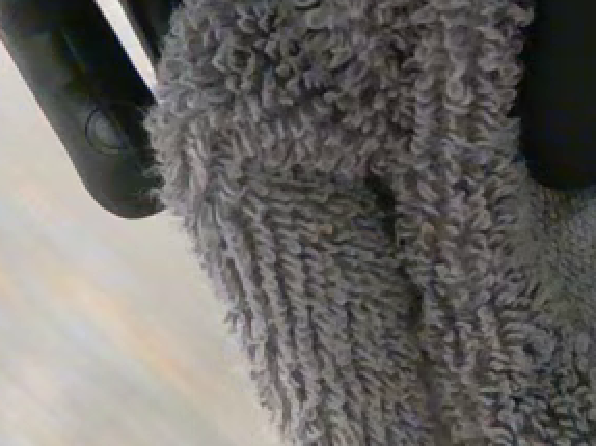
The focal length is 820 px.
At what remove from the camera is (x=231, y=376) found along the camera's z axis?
0.557 m

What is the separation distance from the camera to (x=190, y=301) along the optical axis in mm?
565

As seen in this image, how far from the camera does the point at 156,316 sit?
567mm

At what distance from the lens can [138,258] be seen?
57.1 cm

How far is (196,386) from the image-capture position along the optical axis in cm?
56.0

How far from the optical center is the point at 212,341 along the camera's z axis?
561 mm

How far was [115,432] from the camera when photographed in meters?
0.564

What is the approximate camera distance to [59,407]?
56.9cm
